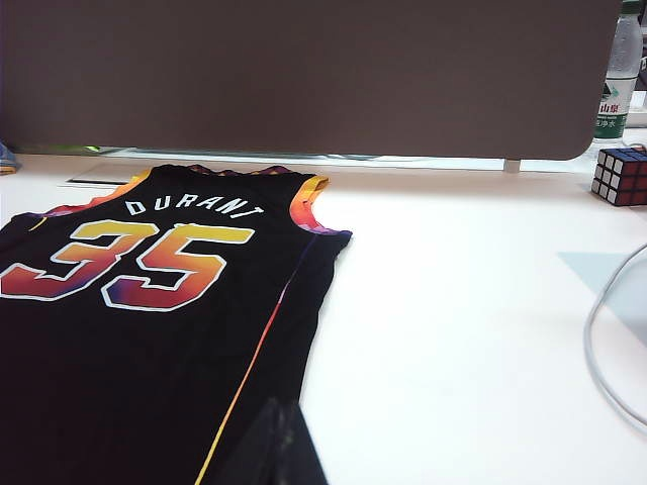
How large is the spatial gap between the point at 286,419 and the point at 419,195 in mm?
410

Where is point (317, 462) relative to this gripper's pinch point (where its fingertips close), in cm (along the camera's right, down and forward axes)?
(0.2, 9.2, 17.4)

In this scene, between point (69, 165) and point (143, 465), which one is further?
point (69, 165)

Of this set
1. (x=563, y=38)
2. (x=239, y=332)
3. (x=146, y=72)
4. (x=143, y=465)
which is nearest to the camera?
(x=143, y=465)

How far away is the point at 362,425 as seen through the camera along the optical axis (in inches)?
11.48

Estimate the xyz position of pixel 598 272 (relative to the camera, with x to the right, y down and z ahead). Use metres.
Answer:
(0.258, 0.030, 0.443)

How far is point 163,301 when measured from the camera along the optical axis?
0.419 m

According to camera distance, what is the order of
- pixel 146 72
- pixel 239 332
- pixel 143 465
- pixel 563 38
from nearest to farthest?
pixel 143 465, pixel 239 332, pixel 563 38, pixel 146 72

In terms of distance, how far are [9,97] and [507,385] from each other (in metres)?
0.952

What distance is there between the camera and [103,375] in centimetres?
33.2

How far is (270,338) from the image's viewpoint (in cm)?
36.5

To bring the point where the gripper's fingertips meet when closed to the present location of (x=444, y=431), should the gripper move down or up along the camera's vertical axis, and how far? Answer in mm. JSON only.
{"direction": "down", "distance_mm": 81}

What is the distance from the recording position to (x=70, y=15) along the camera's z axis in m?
0.734

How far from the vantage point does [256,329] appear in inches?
14.76

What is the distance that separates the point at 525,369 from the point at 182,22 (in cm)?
66.9

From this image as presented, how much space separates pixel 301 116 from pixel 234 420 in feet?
1.770

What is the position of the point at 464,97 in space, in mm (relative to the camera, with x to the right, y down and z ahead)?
(194, -206, 663)

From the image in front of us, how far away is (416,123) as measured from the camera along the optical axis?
698 mm

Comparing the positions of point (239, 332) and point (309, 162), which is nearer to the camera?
point (239, 332)

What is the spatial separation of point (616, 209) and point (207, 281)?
19.39 inches

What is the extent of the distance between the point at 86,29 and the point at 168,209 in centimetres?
36.8

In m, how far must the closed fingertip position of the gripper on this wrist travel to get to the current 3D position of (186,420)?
0.232

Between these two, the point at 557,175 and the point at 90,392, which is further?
the point at 557,175

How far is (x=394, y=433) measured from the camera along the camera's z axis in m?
0.285

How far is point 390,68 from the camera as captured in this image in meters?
0.665

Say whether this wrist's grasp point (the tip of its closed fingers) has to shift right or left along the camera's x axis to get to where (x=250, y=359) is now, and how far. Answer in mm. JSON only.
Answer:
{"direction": "left", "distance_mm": 50}

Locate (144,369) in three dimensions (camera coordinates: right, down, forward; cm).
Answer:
(-13.4, 9.3, 33.4)
